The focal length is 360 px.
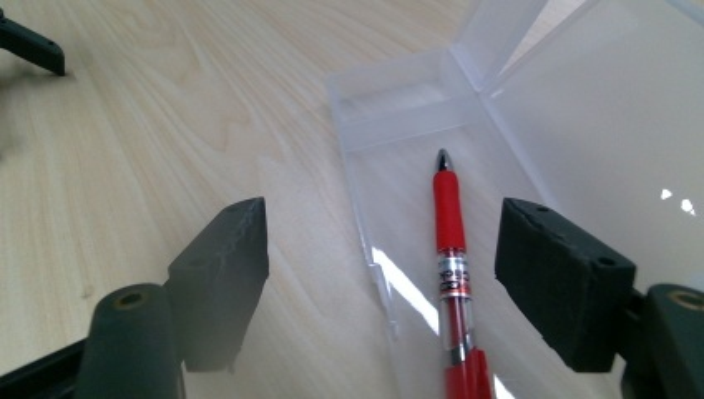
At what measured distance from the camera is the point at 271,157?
19.8cm

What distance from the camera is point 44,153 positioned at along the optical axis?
224 millimetres

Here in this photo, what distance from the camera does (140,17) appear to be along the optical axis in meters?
0.31

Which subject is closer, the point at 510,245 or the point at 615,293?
the point at 615,293

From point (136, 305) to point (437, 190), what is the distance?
0.13 metres

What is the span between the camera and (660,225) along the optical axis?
15.0 centimetres

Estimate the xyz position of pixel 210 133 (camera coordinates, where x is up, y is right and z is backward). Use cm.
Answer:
(3.9, -8.4, -21.4)

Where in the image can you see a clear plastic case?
[573, 125]

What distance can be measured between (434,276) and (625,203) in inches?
3.59

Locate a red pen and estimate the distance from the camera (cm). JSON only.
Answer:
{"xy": [449, 241], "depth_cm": 14.5}

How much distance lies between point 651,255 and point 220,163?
0.20 metres

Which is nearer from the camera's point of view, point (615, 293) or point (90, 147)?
point (615, 293)

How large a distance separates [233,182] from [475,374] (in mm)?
143

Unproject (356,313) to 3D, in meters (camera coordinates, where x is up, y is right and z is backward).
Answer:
(-0.046, 0.002, -0.144)

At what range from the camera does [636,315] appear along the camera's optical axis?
0.07 meters

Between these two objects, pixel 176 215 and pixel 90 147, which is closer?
pixel 176 215

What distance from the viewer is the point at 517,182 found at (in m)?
0.17

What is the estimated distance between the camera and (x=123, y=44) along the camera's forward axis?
287 millimetres

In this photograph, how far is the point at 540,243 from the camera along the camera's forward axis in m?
0.08
